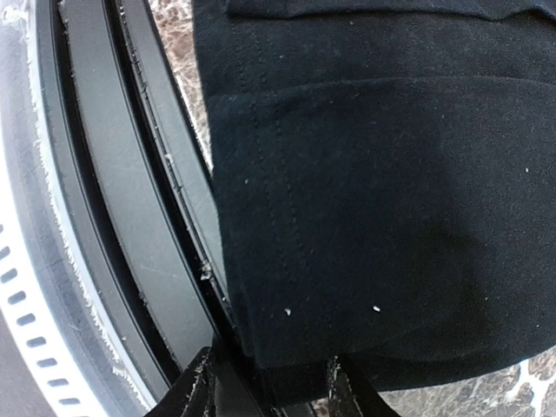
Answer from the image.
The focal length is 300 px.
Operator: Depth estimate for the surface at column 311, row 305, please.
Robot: ~0.09 metres
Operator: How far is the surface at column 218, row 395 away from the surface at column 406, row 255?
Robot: ~0.09 metres
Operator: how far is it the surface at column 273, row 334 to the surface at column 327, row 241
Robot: ~0.04 metres
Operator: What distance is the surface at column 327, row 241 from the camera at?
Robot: ~0.09 metres
